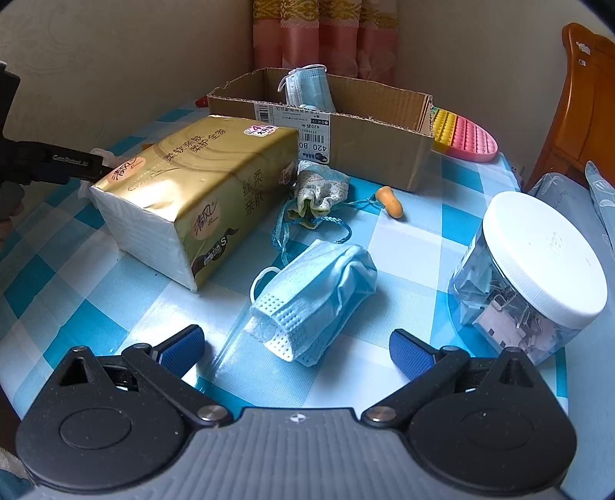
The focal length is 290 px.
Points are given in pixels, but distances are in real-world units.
The Euclidean distance from the point at (153, 102) to the point at (219, 225) measures 14.9 in.
From the camera's viewpoint, the farther of the point at (441, 88) and the point at (219, 225) is the point at (441, 88).
Out of the point at (321, 389) and the point at (388, 318), the one further from the camera is the point at (388, 318).
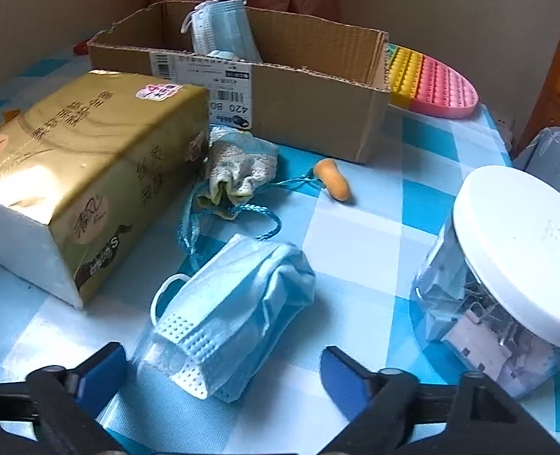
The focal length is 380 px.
The Euclidean distance from the point at (326, 432) to the point at (121, 241) measures 5.2 in.
From the camera's viewpoint, the farther of the point at (8, 116) and the point at (49, 141) is the point at (8, 116).
Out of the point at (121, 241) and the point at (55, 381), the one further from the camera is the point at (121, 241).
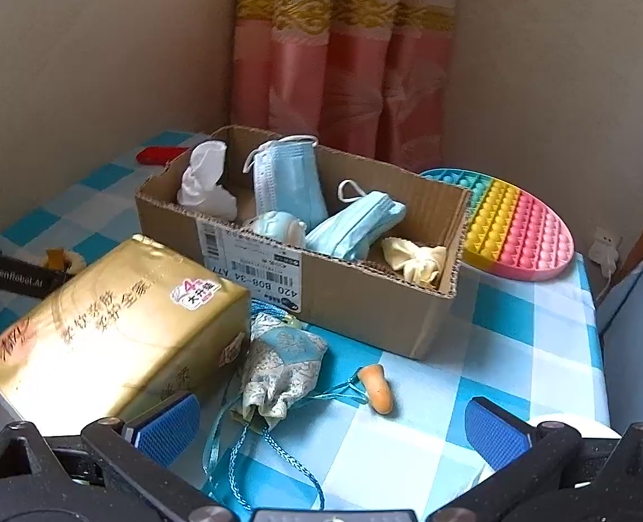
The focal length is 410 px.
The Euclidean distance from the point at (187, 121) to the point at (506, 287) measures 19.6 in.
From the camera's viewpoint, the farther of the point at (244, 111) and the point at (195, 248) is the point at (244, 111).
Out of the point at (506, 287) and the point at (55, 449), the one further from the camera is the point at (506, 287).
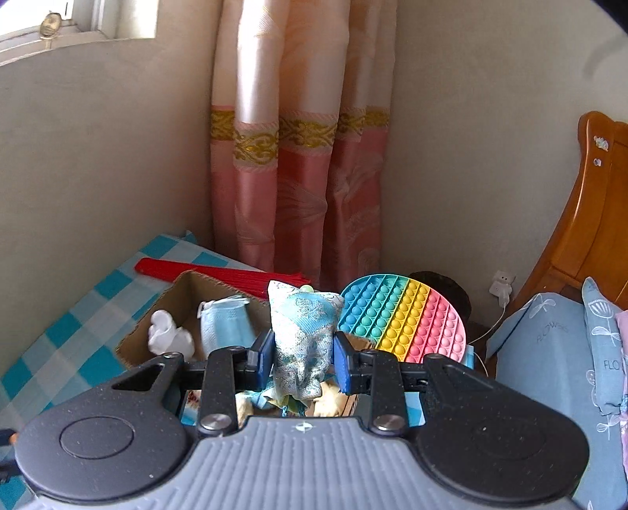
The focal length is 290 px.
The Euclidean distance from the point at (553, 236) to the point at (376, 194) measures 24.8 in.
From the camera's viewpoint, the farther of the point at (291, 184) and the point at (268, 37) is the point at (291, 184).
Out of the point at (367, 319) and the point at (376, 194), the one further from the camera is the point at (376, 194).
